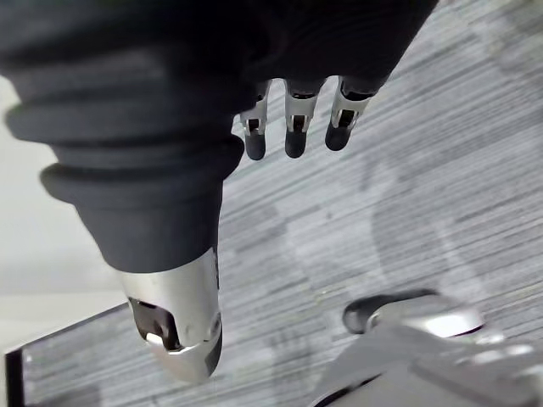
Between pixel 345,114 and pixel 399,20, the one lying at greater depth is pixel 345,114.
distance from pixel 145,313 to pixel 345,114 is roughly 0.137 m
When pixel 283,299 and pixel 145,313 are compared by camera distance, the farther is pixel 283,299.
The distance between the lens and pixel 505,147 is 0.492 m.
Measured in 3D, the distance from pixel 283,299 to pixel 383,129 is 0.440 m.
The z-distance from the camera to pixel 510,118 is 0.500 m.
